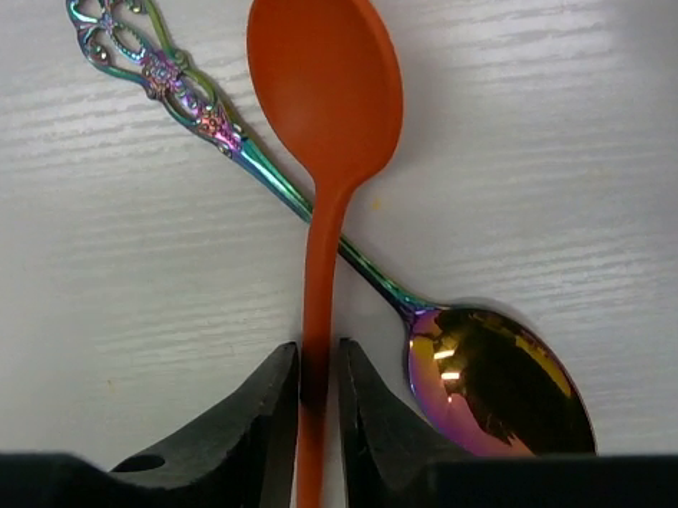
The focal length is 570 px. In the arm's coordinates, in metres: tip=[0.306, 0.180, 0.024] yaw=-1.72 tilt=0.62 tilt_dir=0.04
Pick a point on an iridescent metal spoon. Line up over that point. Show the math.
Iridescent metal spoon: at (489, 385)
Going straight down, the gripper lands at: (318, 356)
Gap right in the image ~ 0.043 m
Gap up in the image ~ -0.005 m
Image right, in the arm's axes = (cos(yaw), sin(yaw)) = (cos(-1.72), sin(-1.72)) = (-0.149, -0.989)
Image up, in the arm's axes = (-sin(yaw), cos(yaw)) = (0.989, -0.149)
Move = gap right * image right + gap up * image up = 0.043 * (-0.149, -0.989) + (-0.005) * (0.989, -0.149) = (-0.011, -0.042) m
Target = tip + move = (0.306, 0.180) + (-0.011, -0.042) = (0.295, 0.138) m
Length of the move = sqrt((-0.011)**2 + (-0.042)**2) = 0.043 m
Lined up before moving (within 0.02 m)? 0.043 >= 0.02, so no
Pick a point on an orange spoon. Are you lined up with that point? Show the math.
Orange spoon: at (324, 66)
Going straight down, the gripper lands at: (318, 356)
Gap right in the image ~ 0.005 m
Gap up in the image ~ 0.070 m
Image right, in the arm's axes = (cos(yaw), sin(yaw)) = (cos(-1.72), sin(-1.72)) = (-0.149, -0.989)
Image up, in the arm's axes = (-sin(yaw), cos(yaw)) = (0.989, -0.149)
Move = gap right * image right + gap up * image up = 0.005 * (-0.149, -0.989) + 0.070 * (0.989, -0.149) = (0.068, -0.015) m
Target = tip + move = (0.306, 0.180) + (0.068, -0.015) = (0.374, 0.165) m
Length of the move = sqrt(0.068**2 + (-0.015)**2) = 0.070 m
Lined up (within 0.02 m)? 0.070 >= 0.02, so no
